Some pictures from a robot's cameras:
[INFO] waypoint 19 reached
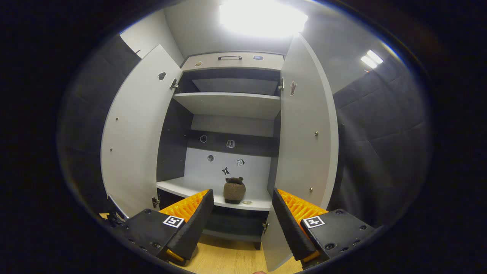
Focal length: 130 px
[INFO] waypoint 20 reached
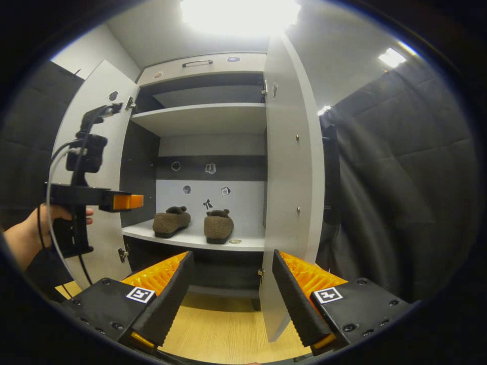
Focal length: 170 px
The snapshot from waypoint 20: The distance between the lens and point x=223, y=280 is 45.2cm.
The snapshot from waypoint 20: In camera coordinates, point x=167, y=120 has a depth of 49.4cm.
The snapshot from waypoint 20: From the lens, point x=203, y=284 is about 41.6cm away.
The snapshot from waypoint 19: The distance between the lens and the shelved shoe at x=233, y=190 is 38.4cm.
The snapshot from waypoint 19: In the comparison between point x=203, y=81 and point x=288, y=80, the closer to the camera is point x=288, y=80.
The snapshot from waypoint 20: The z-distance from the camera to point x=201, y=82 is 47.2cm.
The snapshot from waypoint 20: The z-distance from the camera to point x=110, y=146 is 34.7cm.
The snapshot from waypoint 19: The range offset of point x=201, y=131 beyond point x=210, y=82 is 11.6cm.
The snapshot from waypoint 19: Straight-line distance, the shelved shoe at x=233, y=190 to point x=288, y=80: 45.3cm.
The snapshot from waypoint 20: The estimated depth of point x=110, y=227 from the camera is 33.4cm.
